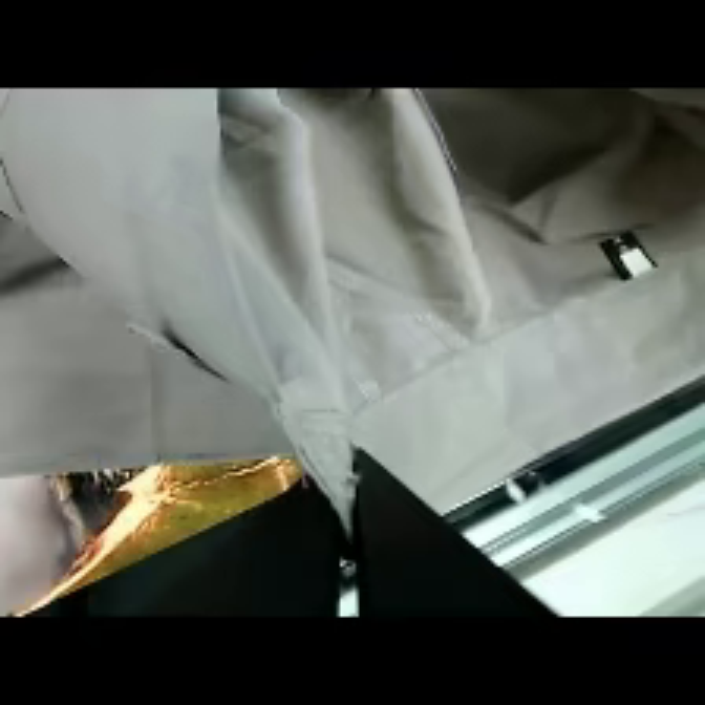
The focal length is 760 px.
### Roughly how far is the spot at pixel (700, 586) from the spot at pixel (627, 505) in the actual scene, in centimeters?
7.5 centimeters.

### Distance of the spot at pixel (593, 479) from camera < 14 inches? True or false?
False.

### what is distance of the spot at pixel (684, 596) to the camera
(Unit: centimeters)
49.5 centimeters.

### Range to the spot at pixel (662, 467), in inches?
19.8 inches.

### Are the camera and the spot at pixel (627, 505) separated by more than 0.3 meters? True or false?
True.

